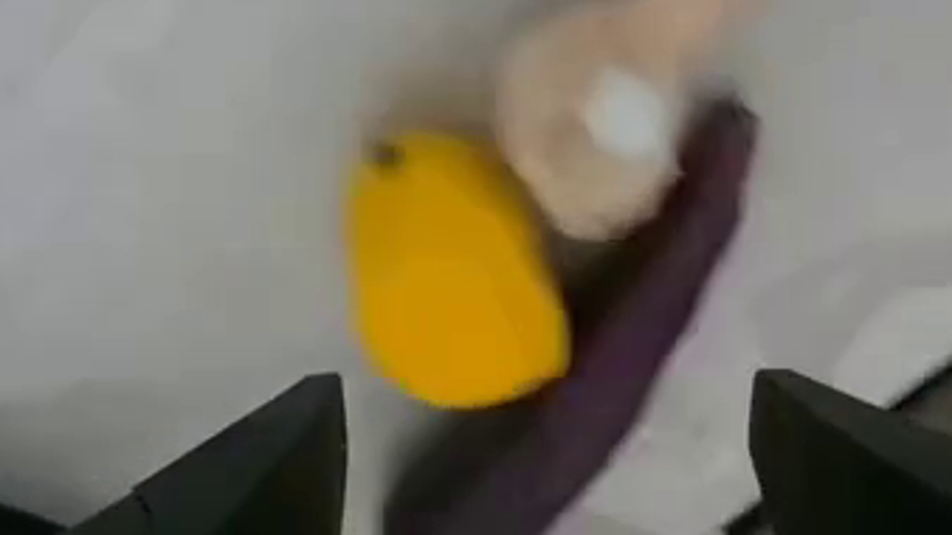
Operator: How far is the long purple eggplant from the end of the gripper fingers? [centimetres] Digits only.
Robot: 11.2
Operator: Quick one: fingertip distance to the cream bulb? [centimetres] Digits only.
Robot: 8.0
